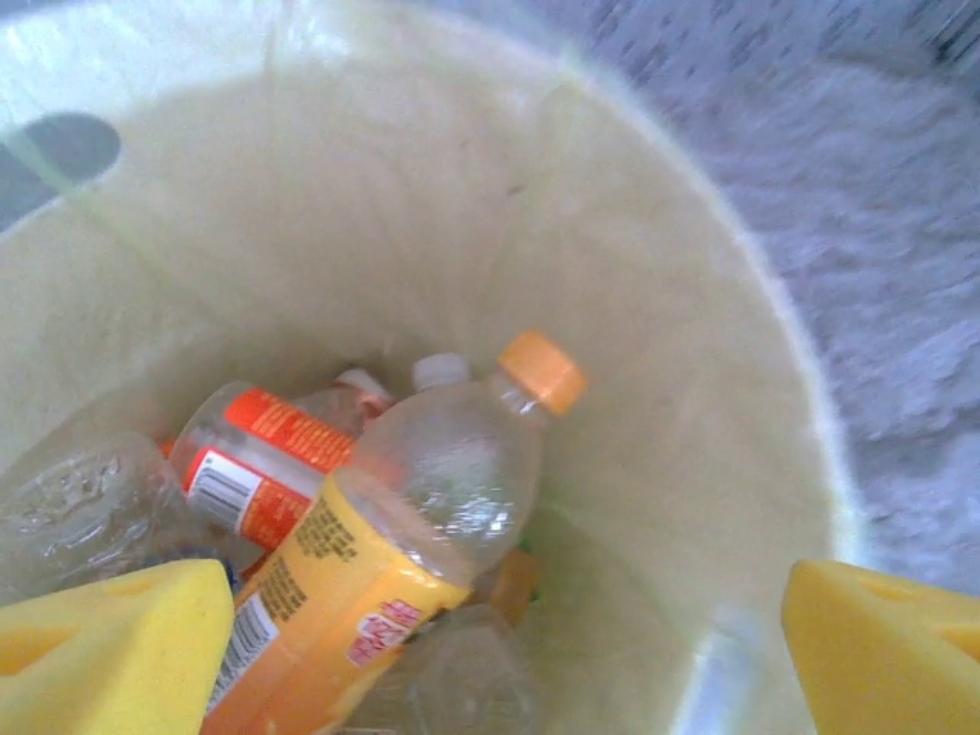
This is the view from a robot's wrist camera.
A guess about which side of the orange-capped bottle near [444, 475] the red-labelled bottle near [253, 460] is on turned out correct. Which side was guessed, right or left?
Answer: Left
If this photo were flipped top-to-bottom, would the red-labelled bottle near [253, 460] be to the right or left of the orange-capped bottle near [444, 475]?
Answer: Left
